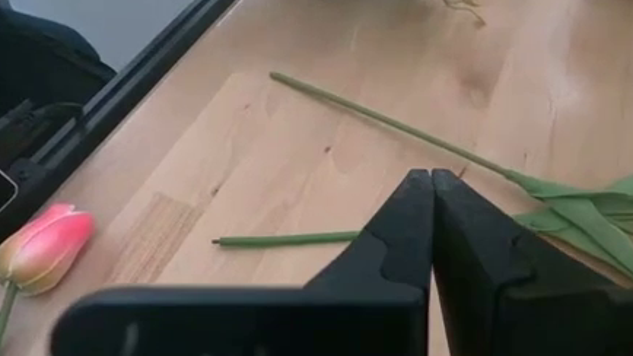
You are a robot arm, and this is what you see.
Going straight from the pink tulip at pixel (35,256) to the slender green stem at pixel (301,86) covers 186 millimeters.
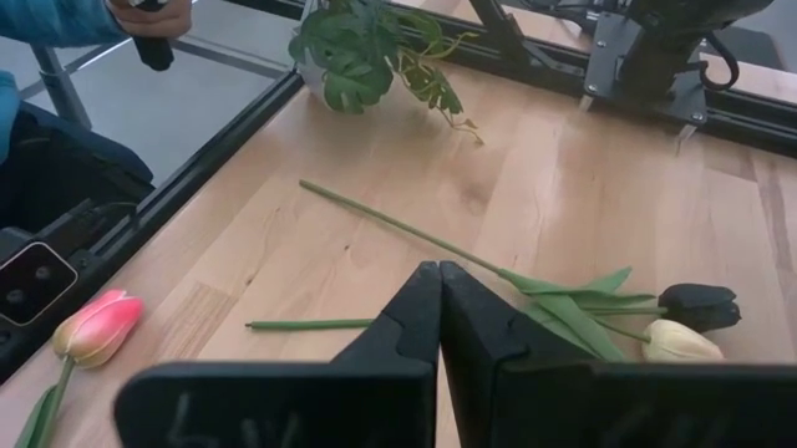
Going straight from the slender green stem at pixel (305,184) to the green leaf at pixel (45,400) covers 219 millimeters.
